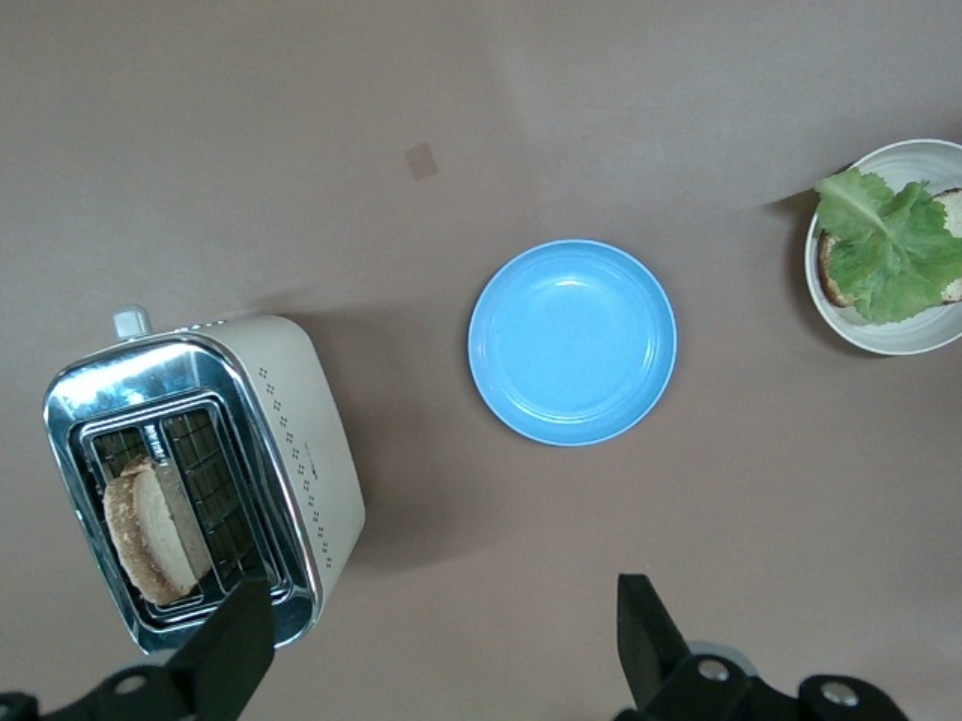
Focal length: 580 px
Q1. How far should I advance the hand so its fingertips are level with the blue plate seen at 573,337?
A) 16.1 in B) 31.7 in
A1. A) 16.1 in

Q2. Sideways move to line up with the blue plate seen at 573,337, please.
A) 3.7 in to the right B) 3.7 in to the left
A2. A) 3.7 in to the right

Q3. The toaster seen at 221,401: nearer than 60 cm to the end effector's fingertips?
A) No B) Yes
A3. B) Yes

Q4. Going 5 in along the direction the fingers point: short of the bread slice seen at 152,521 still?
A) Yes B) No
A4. A) Yes

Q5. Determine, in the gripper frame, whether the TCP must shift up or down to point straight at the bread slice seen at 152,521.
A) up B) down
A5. B) down

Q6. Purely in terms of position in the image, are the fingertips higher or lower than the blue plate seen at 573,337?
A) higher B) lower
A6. B) lower

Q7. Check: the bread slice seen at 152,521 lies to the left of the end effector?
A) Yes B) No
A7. A) Yes

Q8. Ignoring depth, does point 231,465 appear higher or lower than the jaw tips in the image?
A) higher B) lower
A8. A) higher

